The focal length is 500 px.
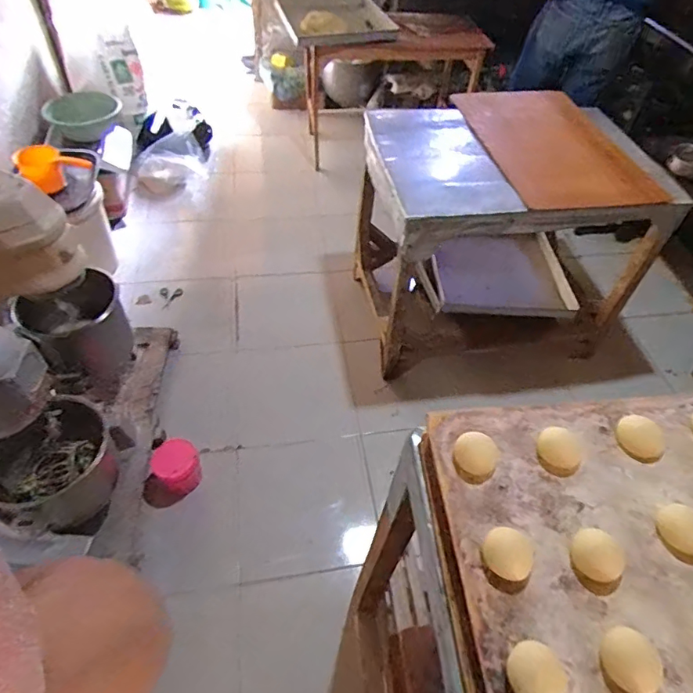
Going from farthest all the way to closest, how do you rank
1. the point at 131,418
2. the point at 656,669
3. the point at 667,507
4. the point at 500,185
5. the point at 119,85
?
the point at 119,85 → the point at 131,418 → the point at 500,185 → the point at 667,507 → the point at 656,669

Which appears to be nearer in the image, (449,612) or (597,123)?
(449,612)

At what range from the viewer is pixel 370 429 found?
1.74m

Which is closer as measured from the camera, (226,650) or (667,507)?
(667,507)

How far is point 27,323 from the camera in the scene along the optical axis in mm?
1435

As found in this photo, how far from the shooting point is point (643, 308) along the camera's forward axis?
231.0 cm

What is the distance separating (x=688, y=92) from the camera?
205.7 cm

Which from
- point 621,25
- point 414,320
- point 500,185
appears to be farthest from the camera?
point 621,25

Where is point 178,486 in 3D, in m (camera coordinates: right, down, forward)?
(-0.515, 0.427, 1.564)

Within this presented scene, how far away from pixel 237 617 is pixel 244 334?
1019 mm

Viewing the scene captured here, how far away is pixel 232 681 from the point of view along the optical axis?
135.8cm

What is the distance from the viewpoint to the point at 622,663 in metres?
0.46

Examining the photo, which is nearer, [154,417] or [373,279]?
[154,417]

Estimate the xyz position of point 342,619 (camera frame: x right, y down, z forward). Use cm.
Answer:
(-0.9, 75.5, 141.6)

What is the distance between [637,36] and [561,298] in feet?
4.07

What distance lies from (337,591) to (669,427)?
1.12m

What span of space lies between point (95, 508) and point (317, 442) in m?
0.68

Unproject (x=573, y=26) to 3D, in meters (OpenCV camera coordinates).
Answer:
(0.969, -1.367, 2.035)

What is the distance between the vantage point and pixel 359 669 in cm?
124.1

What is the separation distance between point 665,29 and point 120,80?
2466mm

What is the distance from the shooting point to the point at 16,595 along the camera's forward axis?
103 mm

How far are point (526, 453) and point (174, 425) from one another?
141.2cm

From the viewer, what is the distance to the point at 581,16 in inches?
78.85
